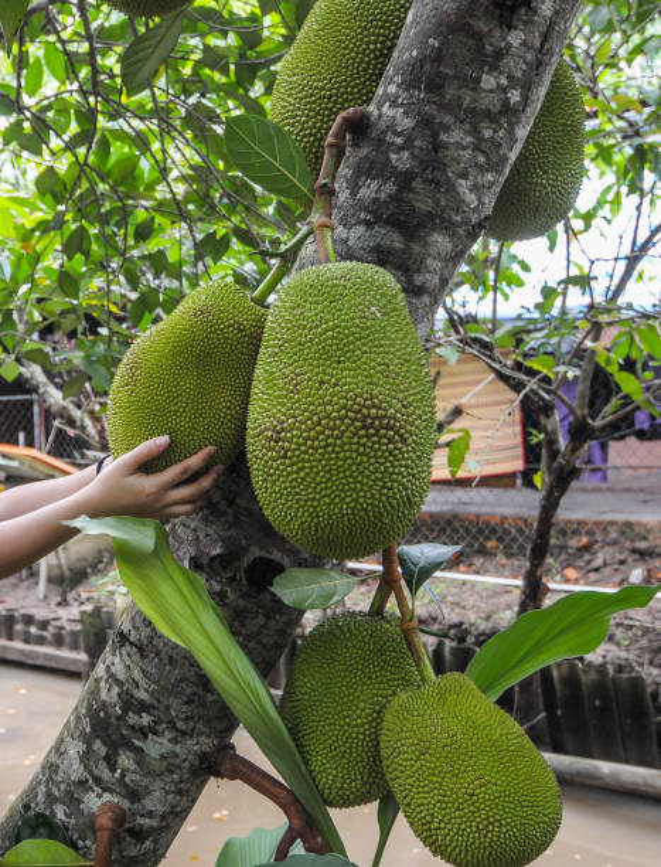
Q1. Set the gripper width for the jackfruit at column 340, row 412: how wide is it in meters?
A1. 0.2 m

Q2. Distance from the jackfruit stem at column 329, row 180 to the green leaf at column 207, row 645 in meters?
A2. 0.6 m

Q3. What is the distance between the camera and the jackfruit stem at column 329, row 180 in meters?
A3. 1.4 m

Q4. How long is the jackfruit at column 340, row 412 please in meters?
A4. 0.3 m

